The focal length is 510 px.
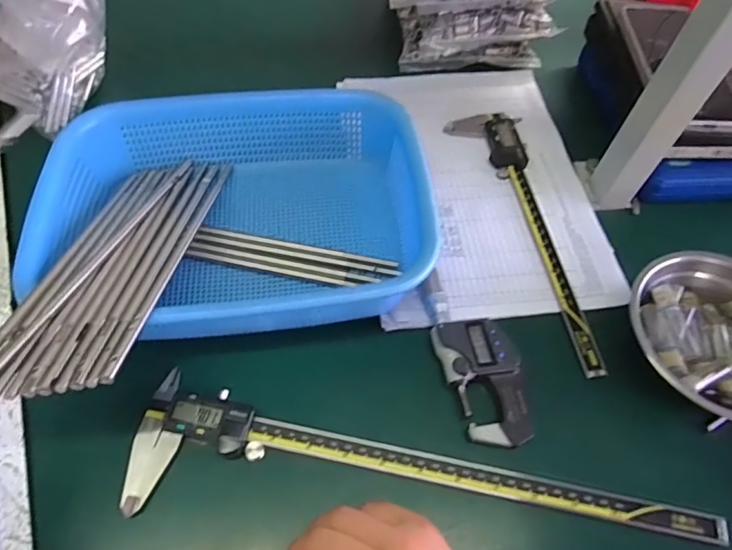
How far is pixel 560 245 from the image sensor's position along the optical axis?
0.447 meters

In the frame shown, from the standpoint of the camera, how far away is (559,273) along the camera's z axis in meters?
0.431

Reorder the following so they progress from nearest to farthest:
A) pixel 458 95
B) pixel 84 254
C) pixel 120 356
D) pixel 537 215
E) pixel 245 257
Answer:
pixel 120 356
pixel 84 254
pixel 245 257
pixel 537 215
pixel 458 95

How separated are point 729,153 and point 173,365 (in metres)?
0.497

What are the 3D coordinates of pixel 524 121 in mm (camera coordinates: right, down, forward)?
(164, -159, 522)

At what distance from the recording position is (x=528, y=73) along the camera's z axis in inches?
21.99

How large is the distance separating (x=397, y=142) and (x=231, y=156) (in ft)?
0.528

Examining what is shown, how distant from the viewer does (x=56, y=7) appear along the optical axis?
1.456 feet

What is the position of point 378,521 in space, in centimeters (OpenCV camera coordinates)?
(0.7, 13.8, 29.1)

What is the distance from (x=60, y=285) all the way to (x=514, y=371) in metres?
0.322

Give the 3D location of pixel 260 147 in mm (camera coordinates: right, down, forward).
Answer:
(-101, -121, 478)

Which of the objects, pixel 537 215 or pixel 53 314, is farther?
pixel 537 215

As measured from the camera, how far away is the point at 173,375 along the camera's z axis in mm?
377

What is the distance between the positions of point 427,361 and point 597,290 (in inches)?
6.26

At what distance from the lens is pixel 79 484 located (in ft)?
1.102

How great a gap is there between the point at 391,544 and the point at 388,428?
100 millimetres

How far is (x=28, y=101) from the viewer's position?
0.489 meters

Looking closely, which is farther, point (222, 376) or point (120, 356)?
point (222, 376)

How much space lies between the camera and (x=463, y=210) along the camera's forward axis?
1.529 feet

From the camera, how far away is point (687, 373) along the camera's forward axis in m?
0.354

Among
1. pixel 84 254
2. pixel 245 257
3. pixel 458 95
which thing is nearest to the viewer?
pixel 84 254

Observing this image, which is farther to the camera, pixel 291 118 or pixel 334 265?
pixel 291 118

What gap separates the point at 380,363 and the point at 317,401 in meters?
0.056
